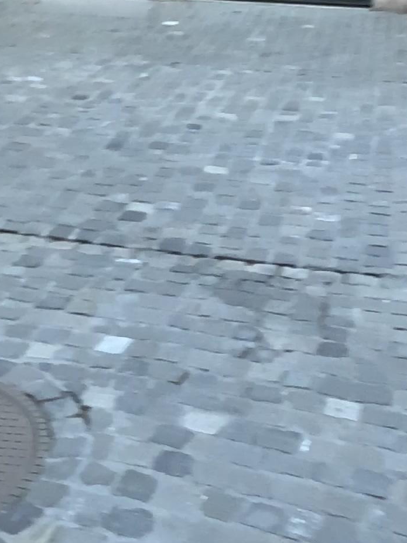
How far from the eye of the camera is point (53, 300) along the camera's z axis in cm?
291

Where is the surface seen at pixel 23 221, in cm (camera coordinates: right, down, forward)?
(-67, -18, 350)

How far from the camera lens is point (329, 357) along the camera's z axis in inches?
104

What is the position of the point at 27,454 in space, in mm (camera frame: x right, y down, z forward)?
(-405, 421, 2177)

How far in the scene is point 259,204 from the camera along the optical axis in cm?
375

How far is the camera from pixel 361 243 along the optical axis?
3.42 m

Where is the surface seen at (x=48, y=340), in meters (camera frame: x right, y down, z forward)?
(-0.44, 0.19, 2.67)

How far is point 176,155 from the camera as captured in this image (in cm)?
423

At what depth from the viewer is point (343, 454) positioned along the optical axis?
2.21 m

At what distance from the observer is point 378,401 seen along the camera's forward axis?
95.6 inches

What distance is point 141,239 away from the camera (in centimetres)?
338

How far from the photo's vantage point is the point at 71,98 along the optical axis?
16.2 feet
